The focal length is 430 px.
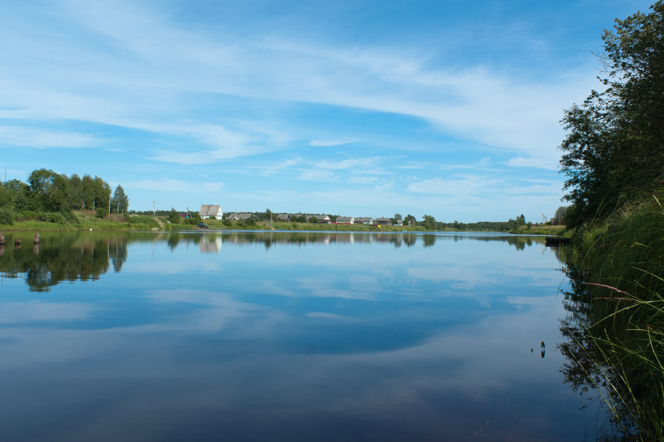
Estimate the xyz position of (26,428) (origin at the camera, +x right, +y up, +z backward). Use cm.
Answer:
(-333, -226, -465)

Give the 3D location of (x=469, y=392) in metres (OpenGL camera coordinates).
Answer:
(1.91, -2.40, -6.18)

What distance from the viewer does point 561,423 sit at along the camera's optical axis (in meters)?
5.37

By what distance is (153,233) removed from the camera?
68.2 m

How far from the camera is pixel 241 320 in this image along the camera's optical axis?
999 centimetres

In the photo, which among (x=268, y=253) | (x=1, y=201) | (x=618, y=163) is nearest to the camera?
(x=618, y=163)

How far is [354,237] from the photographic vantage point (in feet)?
234

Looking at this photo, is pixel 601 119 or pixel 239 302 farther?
pixel 601 119

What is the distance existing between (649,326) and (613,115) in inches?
1247

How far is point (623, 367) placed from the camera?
20.8 feet

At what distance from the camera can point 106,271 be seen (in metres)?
18.3

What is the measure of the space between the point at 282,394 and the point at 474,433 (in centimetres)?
240

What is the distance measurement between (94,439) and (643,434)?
6.00m

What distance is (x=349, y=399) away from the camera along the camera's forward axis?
18.9 feet

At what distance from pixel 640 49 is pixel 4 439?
17.8m

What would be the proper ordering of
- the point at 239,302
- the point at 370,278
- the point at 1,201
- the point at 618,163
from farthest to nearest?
the point at 1,201, the point at 618,163, the point at 370,278, the point at 239,302

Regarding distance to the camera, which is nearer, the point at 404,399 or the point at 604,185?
the point at 404,399

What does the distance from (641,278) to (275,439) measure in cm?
490

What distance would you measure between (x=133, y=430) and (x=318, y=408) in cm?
211

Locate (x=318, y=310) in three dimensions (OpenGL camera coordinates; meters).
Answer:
(-0.37, -2.34, -11.33)

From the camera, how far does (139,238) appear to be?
162 ft

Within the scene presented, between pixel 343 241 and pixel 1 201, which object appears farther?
pixel 1 201

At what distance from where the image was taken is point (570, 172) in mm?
39047
